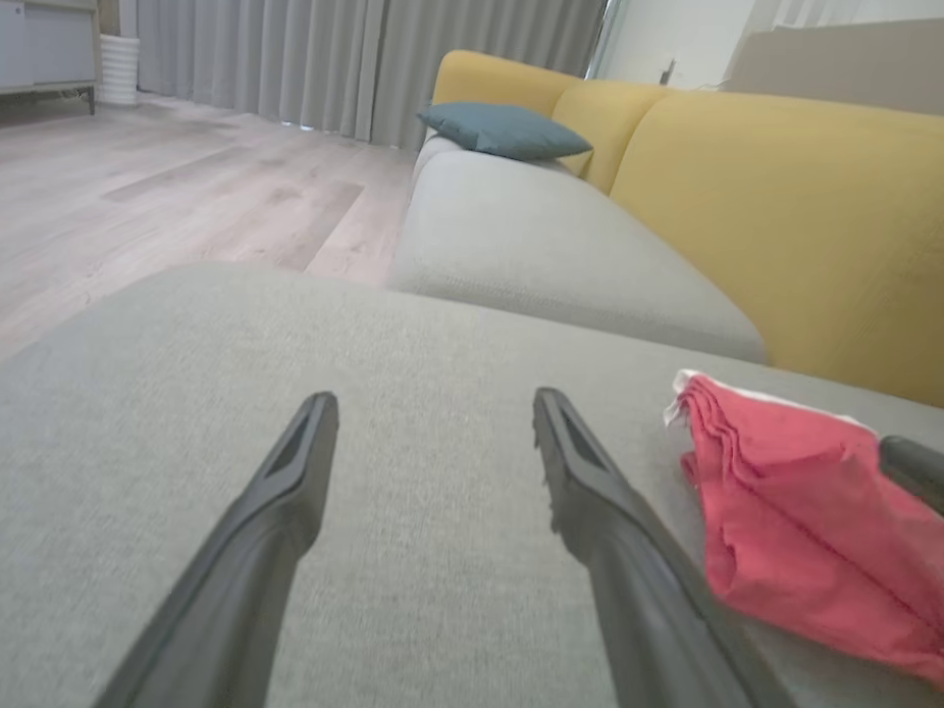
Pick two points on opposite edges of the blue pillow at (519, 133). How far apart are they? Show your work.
Physical size ≈ 63.5 cm
Opposite edges: (419, 113), (591, 148)
Apparent size = √((591 - 419)² + (148 - 113)²) = 176 px
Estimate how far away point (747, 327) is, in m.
0.74
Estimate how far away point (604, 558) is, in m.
0.07
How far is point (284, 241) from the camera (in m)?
1.56
